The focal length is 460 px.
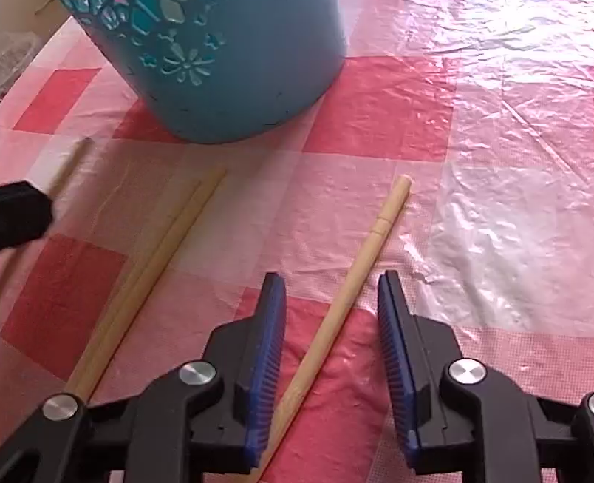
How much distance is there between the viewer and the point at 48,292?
17.5cm

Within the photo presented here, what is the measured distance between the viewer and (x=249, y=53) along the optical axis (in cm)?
15.1

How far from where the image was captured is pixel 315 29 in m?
0.161

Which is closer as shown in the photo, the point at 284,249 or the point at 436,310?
the point at 436,310

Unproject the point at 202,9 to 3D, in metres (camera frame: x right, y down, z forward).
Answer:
(-0.032, -0.073, 0.130)

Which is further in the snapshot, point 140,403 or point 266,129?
point 266,129

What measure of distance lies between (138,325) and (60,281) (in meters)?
0.051

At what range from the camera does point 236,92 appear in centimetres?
16.4

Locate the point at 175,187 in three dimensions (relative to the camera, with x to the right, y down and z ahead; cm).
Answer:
(-5.0, -2.1, 18.3)

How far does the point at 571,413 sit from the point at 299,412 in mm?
73

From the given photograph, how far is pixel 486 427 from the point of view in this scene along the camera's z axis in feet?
0.218

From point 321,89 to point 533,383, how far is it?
0.138 m

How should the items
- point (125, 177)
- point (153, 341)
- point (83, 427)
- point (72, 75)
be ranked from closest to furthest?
point (83, 427), point (153, 341), point (125, 177), point (72, 75)

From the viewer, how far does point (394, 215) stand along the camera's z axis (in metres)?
0.146

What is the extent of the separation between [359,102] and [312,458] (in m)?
0.133

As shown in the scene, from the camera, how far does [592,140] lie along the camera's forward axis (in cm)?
13.3

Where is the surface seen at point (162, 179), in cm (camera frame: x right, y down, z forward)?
(-5.8, -2.5, 18.8)

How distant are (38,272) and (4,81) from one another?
84.5 cm

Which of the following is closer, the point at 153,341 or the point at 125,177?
the point at 153,341

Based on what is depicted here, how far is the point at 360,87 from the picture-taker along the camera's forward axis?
0.180 meters

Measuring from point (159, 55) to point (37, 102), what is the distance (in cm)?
17.7

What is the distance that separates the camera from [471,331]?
0.390 feet

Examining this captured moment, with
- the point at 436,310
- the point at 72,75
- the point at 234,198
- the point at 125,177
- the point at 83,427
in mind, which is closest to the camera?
the point at 83,427
